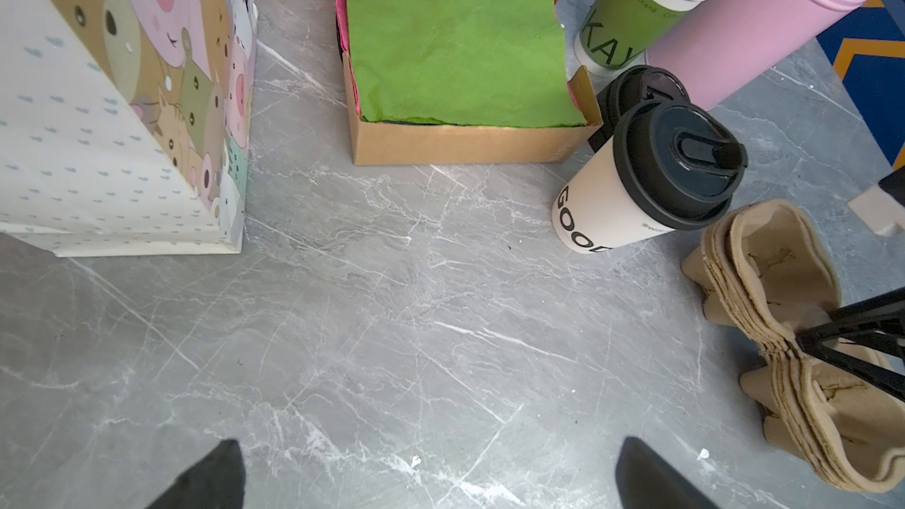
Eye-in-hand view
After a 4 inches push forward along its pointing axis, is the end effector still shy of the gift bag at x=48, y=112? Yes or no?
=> No.
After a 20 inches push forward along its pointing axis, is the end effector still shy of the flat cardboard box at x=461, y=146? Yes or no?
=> No.
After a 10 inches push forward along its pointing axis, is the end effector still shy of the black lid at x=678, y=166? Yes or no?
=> No.
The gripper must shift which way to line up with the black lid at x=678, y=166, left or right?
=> Right.
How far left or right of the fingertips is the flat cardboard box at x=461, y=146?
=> 2.2 centimetres to the right.
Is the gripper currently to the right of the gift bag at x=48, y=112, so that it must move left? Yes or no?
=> Yes.
